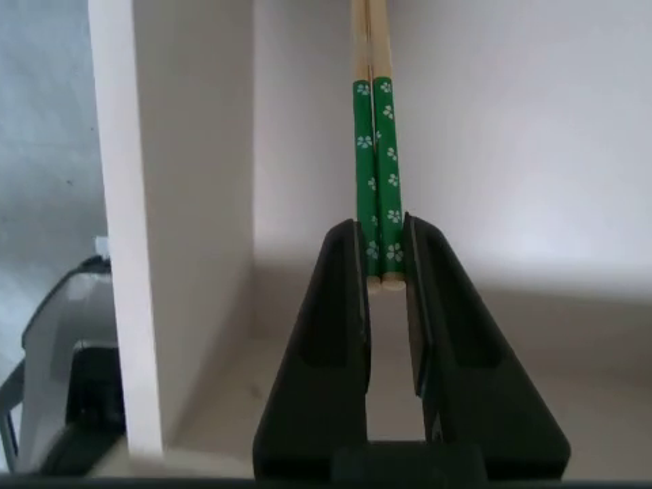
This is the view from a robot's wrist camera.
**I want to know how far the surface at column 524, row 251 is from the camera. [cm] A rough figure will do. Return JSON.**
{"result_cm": 32}

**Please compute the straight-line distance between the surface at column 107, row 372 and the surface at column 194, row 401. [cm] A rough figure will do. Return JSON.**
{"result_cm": 41}

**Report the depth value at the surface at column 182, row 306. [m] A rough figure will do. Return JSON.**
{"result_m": 0.23}

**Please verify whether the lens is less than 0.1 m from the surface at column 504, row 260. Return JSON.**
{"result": false}

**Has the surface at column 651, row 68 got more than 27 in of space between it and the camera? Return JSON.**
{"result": false}

